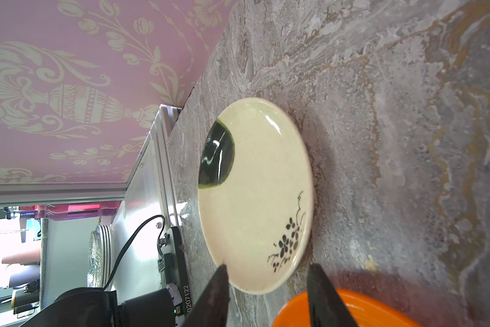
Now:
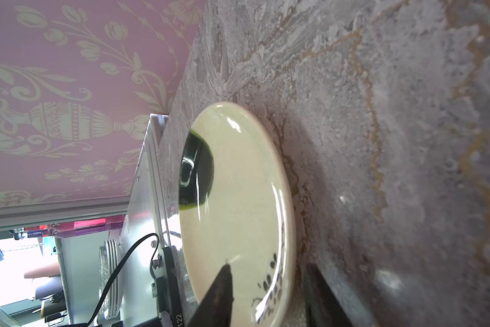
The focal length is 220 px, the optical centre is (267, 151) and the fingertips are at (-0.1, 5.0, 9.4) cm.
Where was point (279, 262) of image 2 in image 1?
[295, 223]
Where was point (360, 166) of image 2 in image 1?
[362, 150]
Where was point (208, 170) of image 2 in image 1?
[229, 155]
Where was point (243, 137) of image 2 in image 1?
[268, 127]
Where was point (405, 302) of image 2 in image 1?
[389, 240]
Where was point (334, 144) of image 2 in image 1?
[344, 134]
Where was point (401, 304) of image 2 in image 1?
[386, 242]
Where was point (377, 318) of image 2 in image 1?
[369, 254]
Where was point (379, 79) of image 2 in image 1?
[380, 90]
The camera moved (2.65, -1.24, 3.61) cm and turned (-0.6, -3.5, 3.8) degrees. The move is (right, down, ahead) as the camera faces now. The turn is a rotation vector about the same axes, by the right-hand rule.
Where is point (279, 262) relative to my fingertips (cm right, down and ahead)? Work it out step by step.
Match in image 1: (295, 223)
Lens distortion: small
With the camera's turn undone = (295, 223) rotated by (0.6, 3.5, -3.8) degrees = (313, 219)
Parallax in y = 219 − 262 = -43 px
Pixels from centre = 219 − 151 = 68 px
Depth = (focal length × move down − pixels from centre × move ahead) / parallax = (220 × (-1.24) − 68 × 3.61) / (-43) = (-272.8 − 245.48) / (-43) = -518.28 / (-43) = 12.1 cm
Right of the camera ≈ 0.7 cm
Down from the camera ≈ 5.7 cm
From the fingertips = (right, down, depth) − fingertips = (0.7, 5.7, 12.1) − (-0.1, 5.0, 9.4) = (0.8, 0.7, 2.7) cm
If I closed now, would that point be between the fingertips? no
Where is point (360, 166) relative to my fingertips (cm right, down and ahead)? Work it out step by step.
Match in image 1: (362, 150)
Lens distortion: small
With the camera's turn undone = (362, 150) rotated by (0.6, 3.5, -3.8) degrees = (378, 141)
Parallax in y = 141 − 166 = -25 px
Pixels from centre = 141 − 151 = -10 px
Depth = (focal length × move down − pixels from centre × move ahead) / parallax = (220 × (-1.24) − (-10) × 3.61) / (-25) = (-272.8 − (-36.1)) / (-25) = -236.7 / (-25) = 9.5 cm
Right of the camera = (x − centre x) × depth / focal length = (360 − 267) × 9.5 / 220 = 4.0 cm
Down from the camera = (y − centre y) × depth / focal length = (166 − 151) × 9.5 / 220 = 0.6 cm
From the fingertips = (right, down, depth) − fingertips = (4.0, 0.6, 9.5) − (-0.1, 5.0, 9.4) = (4.1, -4.4, 0.1) cm
If I closed now, would that point be between the fingertips? no
